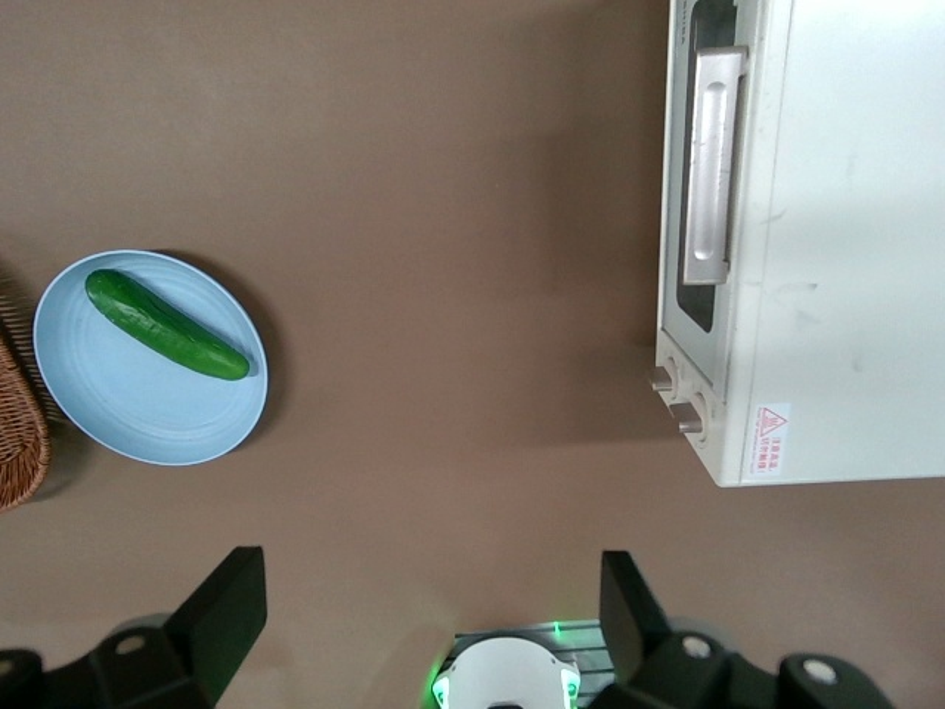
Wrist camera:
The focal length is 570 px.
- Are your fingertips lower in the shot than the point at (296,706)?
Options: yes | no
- no
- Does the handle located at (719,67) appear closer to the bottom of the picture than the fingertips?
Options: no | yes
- no
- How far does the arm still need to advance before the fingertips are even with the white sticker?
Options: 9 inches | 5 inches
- 9 inches
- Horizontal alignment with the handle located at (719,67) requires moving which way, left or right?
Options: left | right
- right
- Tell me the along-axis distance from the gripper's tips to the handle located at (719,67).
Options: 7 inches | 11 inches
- 7 inches
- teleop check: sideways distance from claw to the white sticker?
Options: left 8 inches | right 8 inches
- right 8 inches
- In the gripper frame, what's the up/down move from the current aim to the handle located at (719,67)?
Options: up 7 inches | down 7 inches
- up 7 inches
